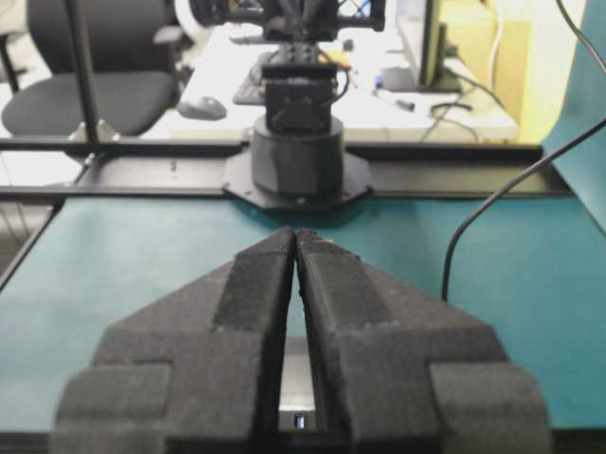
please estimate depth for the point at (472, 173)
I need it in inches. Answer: Depth: 36 in.
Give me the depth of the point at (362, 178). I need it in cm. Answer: That's 82 cm.
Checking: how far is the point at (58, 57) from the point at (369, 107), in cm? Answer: 126 cm
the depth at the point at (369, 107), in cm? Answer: The camera is 122 cm from the point at (369, 107).
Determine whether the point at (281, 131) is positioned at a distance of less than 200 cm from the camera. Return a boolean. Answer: True
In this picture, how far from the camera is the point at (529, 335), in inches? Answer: 23 in or so.
